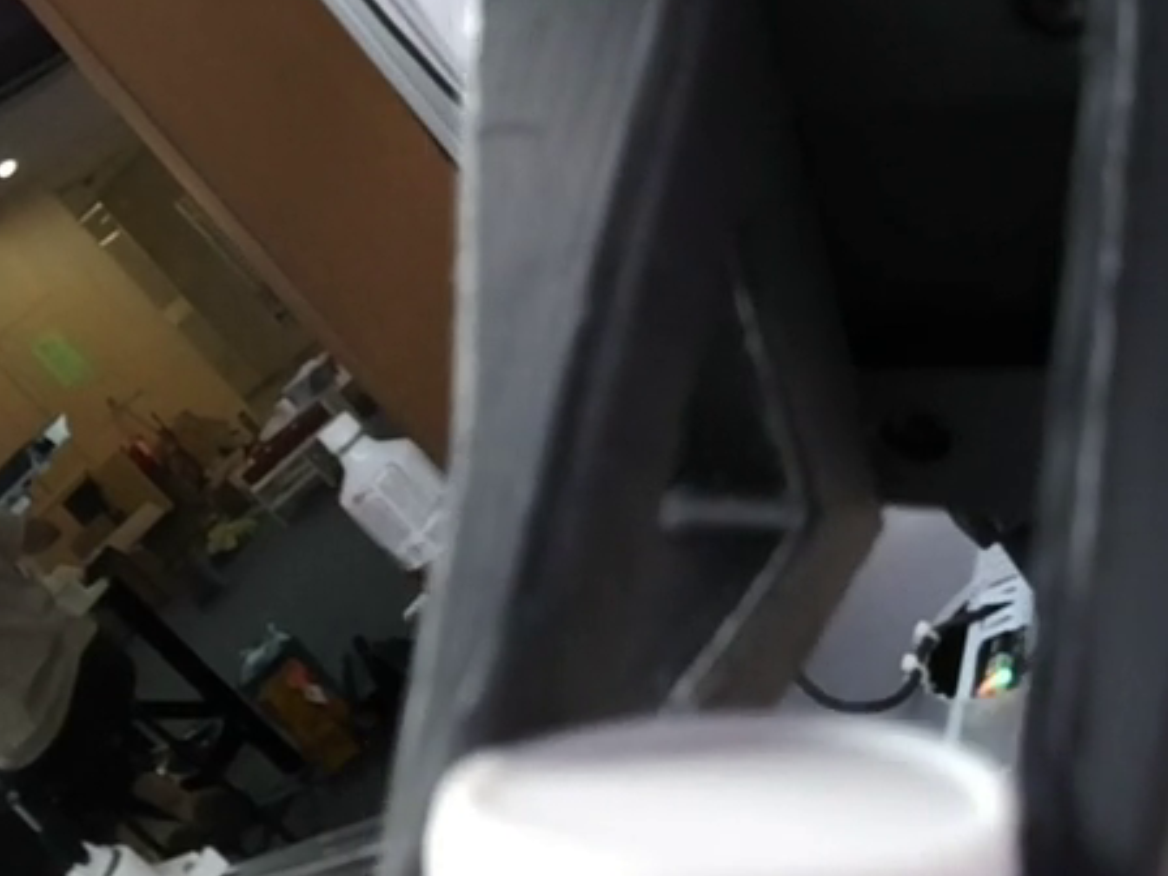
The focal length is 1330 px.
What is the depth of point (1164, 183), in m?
0.069
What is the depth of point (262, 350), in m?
4.588
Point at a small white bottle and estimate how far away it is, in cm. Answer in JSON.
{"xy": [394, 486], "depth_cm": 98.3}
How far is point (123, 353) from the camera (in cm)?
432.0
